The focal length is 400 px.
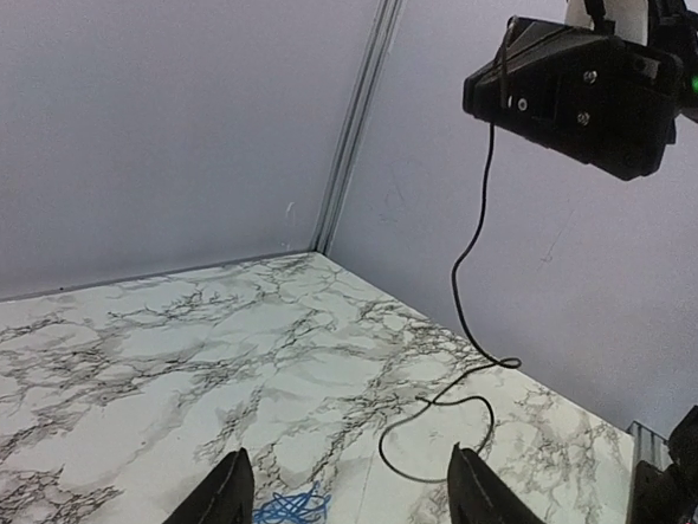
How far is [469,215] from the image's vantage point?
2.244 feet

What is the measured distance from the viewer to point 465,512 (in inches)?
3.05

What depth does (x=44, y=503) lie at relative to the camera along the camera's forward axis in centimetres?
20.4

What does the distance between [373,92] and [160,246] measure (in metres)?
0.509

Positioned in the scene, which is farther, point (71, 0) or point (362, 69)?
point (362, 69)

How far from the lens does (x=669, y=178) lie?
0.462 metres

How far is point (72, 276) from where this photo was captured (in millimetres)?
481

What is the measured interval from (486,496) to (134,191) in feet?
1.892

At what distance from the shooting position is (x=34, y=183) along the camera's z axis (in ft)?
1.278

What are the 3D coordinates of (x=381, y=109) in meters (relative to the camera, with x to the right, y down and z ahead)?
(0.066, -0.308, 0.767)

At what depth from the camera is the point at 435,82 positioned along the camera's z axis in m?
0.685

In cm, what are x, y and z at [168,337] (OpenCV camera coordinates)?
(-21.8, 9.1, 44.4)

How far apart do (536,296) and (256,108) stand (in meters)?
0.561

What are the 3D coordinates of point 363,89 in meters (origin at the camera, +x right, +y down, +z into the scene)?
(0.030, -0.350, 0.760)

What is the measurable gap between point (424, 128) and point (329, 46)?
0.234 meters

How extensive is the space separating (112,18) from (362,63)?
49.8cm

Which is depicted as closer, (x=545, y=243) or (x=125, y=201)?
(x=125, y=201)

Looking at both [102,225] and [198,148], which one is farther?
[198,148]

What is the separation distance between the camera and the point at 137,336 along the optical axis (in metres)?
0.427

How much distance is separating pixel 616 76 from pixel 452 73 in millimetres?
581

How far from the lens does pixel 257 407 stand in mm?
389

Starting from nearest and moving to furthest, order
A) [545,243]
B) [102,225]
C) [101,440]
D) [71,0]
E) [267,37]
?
[101,440]
[71,0]
[102,225]
[267,37]
[545,243]

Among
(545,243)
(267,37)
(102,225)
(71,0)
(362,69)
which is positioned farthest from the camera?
(362,69)
